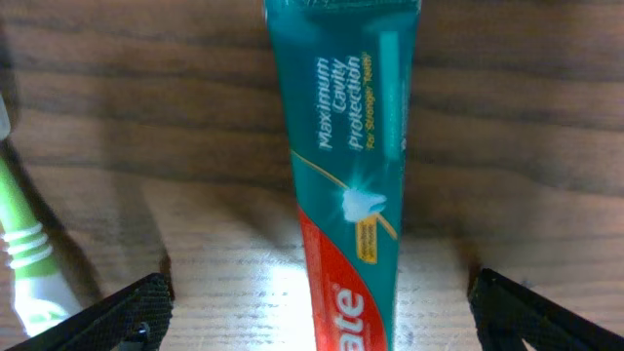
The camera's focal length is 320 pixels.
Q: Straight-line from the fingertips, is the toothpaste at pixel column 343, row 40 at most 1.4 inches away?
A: No.
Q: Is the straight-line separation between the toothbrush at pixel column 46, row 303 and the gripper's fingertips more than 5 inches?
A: No.
